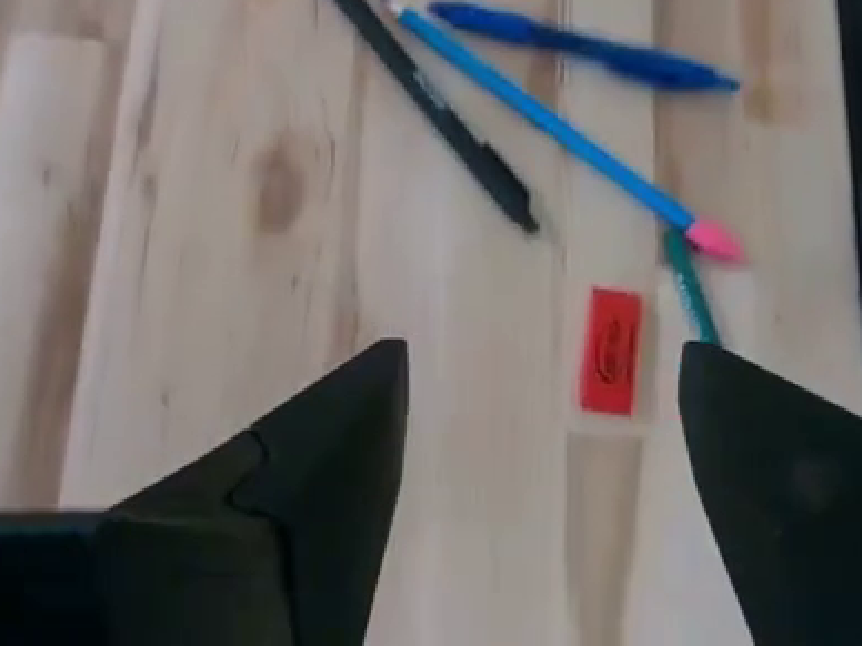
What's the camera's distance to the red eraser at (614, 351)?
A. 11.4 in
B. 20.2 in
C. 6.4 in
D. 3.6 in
A
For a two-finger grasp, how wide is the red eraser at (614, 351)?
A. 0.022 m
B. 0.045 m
A
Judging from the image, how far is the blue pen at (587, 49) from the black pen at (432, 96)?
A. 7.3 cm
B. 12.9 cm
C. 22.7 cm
A
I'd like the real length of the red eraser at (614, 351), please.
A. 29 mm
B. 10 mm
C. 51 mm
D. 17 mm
C
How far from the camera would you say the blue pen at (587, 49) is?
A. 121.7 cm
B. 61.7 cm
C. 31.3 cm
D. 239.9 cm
C
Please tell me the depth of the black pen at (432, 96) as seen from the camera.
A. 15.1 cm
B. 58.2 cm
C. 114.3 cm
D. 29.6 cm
D
